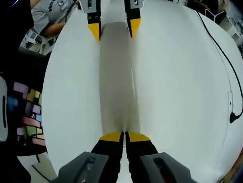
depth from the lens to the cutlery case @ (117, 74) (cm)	13.8
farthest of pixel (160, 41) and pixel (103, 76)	pixel (160, 41)
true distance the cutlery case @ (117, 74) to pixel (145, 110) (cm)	7.6
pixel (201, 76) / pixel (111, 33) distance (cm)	22.3
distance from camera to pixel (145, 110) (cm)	14.6
